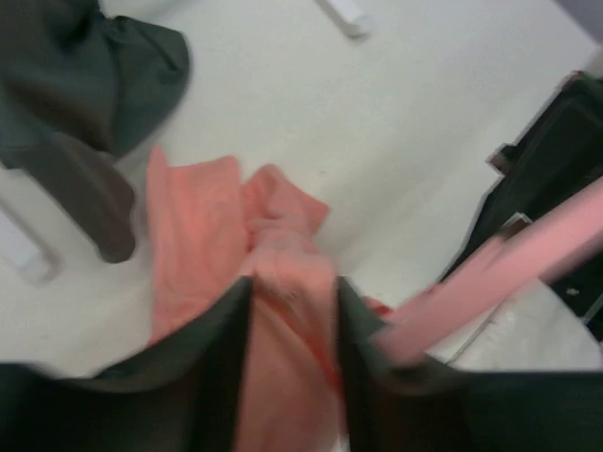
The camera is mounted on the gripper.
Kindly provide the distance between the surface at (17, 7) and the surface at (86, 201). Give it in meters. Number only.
0.141
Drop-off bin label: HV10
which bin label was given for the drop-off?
The drop-off bin label is HV10.
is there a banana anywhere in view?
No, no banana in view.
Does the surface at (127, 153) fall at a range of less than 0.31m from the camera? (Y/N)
N
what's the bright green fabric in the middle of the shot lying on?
The fabric is pink, not green; it's on a pale surface.
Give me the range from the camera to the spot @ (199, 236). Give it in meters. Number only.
0.471
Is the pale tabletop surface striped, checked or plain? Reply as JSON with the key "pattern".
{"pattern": "plain"}
